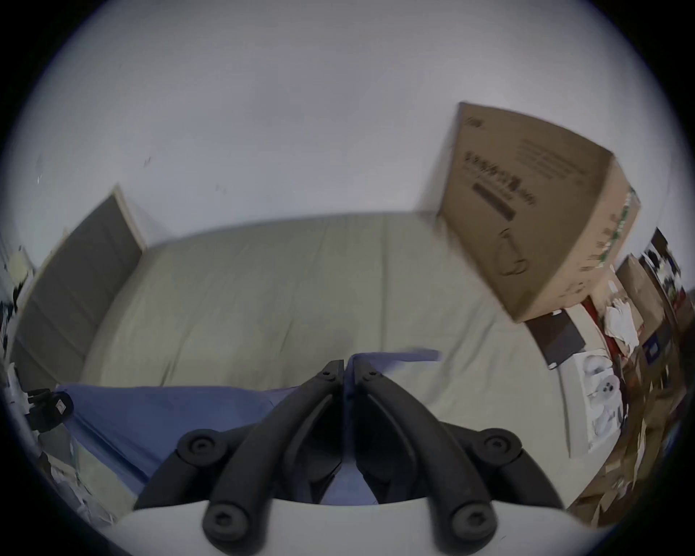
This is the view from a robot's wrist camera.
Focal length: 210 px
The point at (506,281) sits 47.3 cm from the camera.
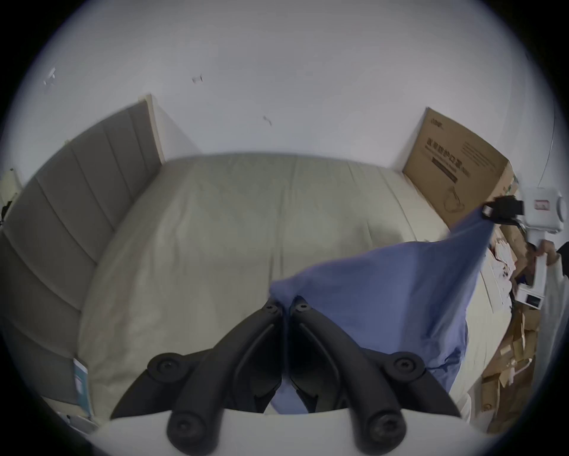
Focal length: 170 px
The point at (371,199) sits 62.6 cm from the camera.
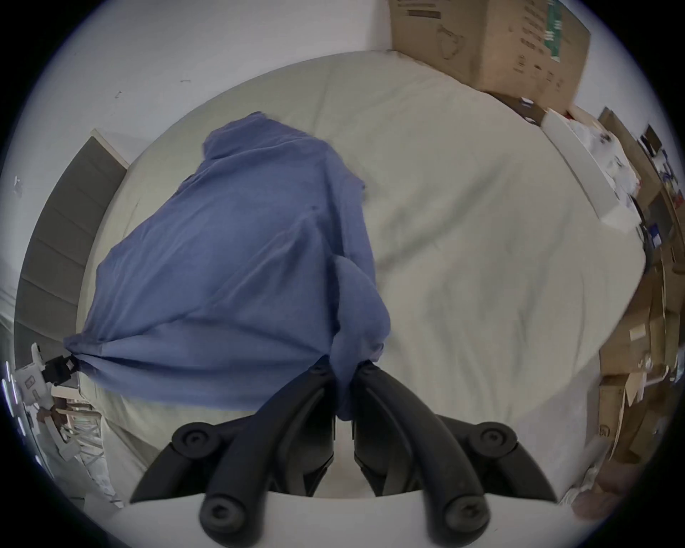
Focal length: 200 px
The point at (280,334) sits 15.8 cm from the camera.
